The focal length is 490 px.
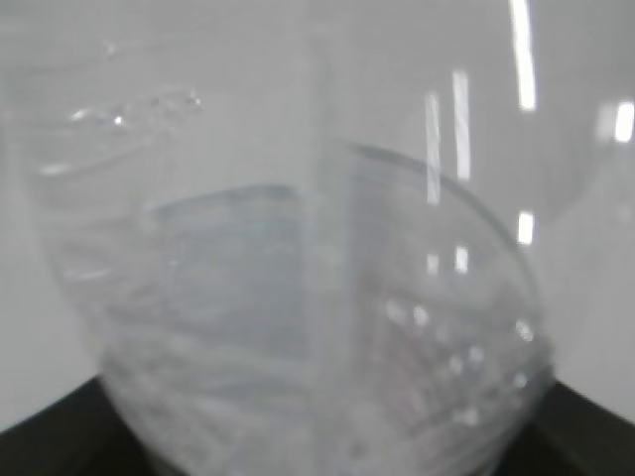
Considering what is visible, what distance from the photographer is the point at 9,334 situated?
0.401 meters

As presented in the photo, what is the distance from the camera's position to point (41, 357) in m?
0.394

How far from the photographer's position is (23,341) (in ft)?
1.307

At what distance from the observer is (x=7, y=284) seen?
0.408 m
